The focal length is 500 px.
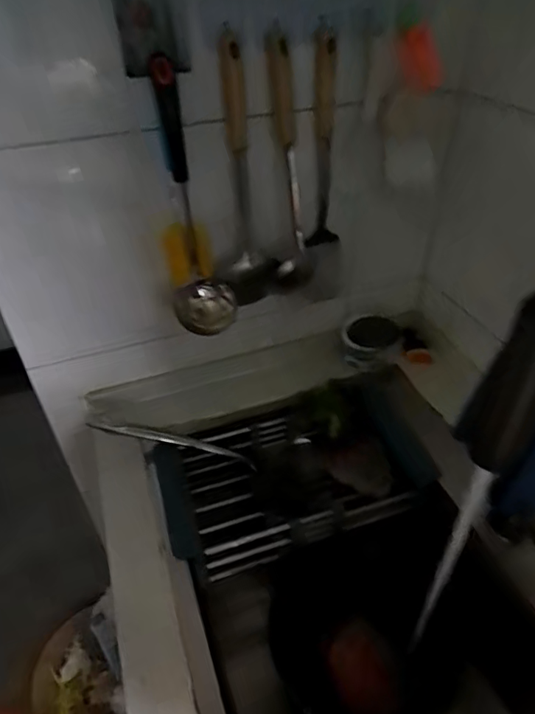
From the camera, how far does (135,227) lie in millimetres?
831

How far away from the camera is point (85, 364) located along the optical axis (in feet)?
2.49

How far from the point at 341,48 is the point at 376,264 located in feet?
1.13

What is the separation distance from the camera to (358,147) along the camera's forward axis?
692mm

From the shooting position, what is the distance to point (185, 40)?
56.0cm

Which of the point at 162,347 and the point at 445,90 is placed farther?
the point at 162,347

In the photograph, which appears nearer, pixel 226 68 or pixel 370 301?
pixel 226 68

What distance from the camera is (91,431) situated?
711 mm

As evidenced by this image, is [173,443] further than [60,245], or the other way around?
[60,245]

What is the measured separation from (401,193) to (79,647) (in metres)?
1.09

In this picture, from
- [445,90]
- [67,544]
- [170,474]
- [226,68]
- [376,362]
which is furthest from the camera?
[67,544]

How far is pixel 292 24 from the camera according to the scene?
1.870ft

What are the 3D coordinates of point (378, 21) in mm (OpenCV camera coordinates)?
(131, -397, 591)

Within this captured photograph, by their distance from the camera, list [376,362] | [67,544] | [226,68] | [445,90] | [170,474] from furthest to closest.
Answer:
1. [67,544]
2. [376,362]
3. [170,474]
4. [445,90]
5. [226,68]

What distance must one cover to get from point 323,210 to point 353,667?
61.9 centimetres

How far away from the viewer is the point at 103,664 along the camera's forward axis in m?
1.02

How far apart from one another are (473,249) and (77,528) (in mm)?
1428

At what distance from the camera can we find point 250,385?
2.843 ft

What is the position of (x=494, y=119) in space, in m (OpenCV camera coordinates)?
(0.330, -0.346, 0.726)

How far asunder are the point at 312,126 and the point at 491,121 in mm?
282

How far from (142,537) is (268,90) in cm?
61.2

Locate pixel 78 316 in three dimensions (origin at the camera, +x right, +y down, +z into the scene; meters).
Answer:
(-0.394, -0.085, 1.041)

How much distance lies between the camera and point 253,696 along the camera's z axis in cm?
79.2
